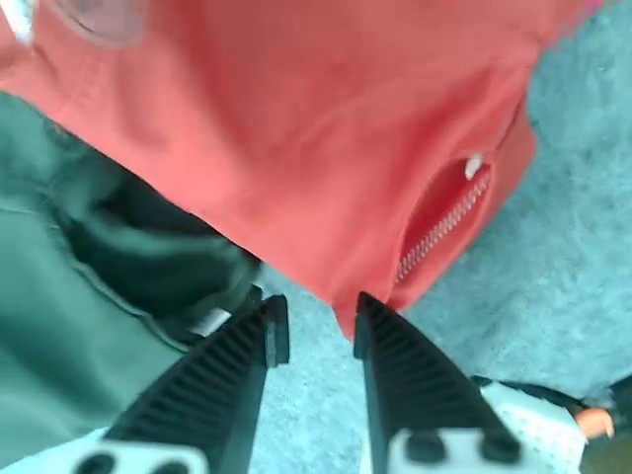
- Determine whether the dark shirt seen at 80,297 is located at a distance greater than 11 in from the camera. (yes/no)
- No.
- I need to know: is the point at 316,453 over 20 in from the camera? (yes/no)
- No.
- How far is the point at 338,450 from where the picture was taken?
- The point at 338,450 appears at a camera distance of 9.9 in.
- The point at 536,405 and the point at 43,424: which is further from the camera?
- In this photo, of the point at 536,405 and the point at 43,424, the more distant one is the point at 536,405.
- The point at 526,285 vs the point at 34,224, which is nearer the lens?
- In the depth comparison of the point at 526,285 and the point at 34,224, the closer one is the point at 34,224.
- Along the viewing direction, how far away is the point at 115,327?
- Along the camera's viewing axis, the point at 115,327 is 6.1 in out.
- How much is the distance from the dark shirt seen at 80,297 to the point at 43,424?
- A straight line from the dark shirt seen at 80,297 to the point at 43,424 would be 1.9 in long.
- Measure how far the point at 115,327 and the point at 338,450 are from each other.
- The estimated distance from the point at 338,450 to the point at 115,327 is 6.1 in.
